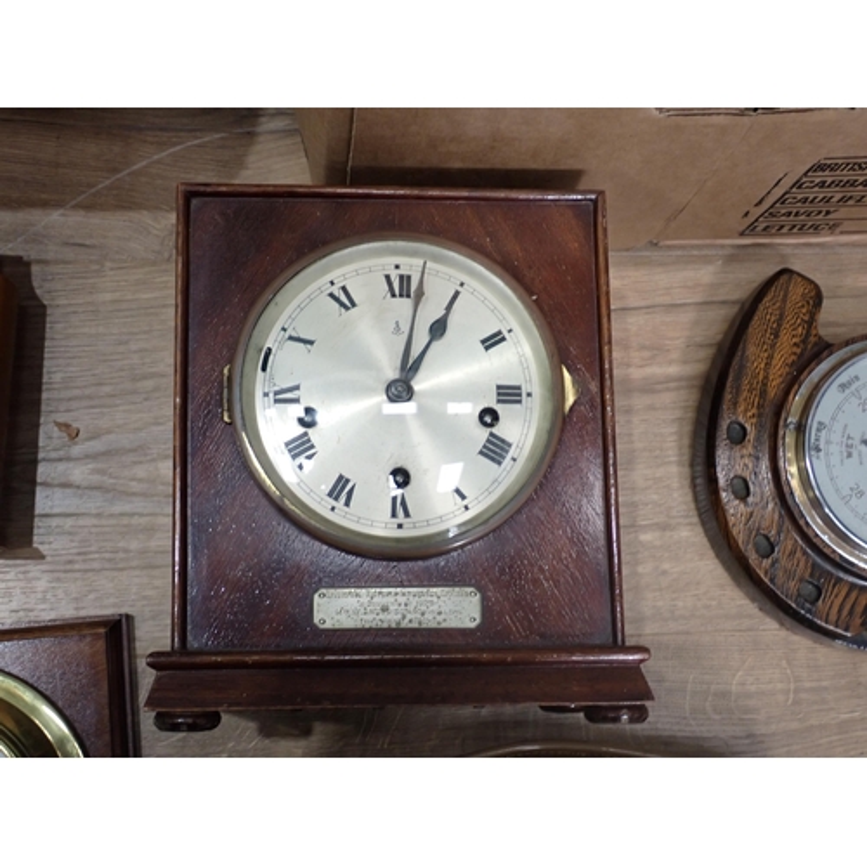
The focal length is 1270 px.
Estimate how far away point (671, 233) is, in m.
0.83
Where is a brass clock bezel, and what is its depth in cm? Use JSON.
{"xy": [430, 541], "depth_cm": 67.2}
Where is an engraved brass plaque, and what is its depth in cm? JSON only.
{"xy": [397, 607], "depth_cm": 66.7}
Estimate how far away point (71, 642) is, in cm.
76.2
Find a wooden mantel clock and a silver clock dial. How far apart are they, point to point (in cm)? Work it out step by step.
Wooden mantel clock: pixel (396, 456), depth: about 68.1 cm
Silver clock dial: pixel (396, 396), depth: about 68.5 cm
Gap in the image plane: about 3.3 cm
Depth gap = 68.5 - 68.1 = 0.4 cm
Total distance = sqrt(gap in the image plane^2 + depth gap^2) = sqrt(3.3^2 + 0.4^2) = 3.3 cm
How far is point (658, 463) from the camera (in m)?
0.83
